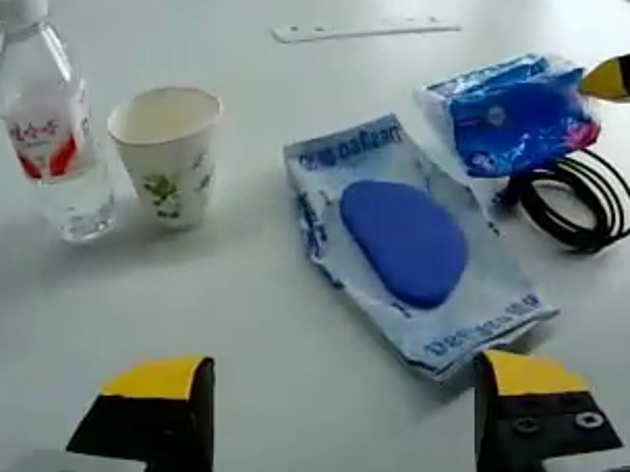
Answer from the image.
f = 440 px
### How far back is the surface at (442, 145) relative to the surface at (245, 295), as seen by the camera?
11.3 centimeters

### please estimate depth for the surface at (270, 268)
28.1 centimeters

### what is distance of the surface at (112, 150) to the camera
35.5 centimeters

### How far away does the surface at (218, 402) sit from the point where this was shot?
21.9 centimeters

